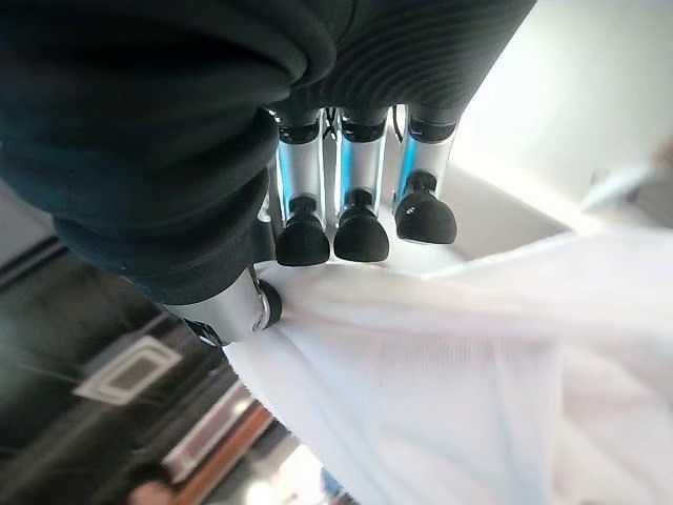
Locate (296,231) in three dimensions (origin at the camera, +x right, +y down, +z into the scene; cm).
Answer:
(-1.1, -1.6, 14.7)

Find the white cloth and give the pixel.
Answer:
[442, 368]

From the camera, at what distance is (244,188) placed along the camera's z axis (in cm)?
6.9

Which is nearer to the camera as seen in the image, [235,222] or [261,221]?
[235,222]

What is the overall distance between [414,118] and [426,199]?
0.135 feet

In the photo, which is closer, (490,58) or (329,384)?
(490,58)

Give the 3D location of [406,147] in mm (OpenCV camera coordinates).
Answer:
(35, -49, 136)

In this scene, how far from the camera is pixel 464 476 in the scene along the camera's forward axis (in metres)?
0.12

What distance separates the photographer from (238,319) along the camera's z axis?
0.11 meters

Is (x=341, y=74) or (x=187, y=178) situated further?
(x=341, y=74)

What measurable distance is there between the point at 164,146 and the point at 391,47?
0.05m

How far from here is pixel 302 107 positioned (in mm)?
103

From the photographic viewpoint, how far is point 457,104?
0.10 m

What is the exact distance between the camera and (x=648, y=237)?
0.628 feet

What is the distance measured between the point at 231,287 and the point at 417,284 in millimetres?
83

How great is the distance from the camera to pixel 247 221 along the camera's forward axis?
7.3cm

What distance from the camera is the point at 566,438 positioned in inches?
4.85

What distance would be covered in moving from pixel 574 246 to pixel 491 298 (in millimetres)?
66
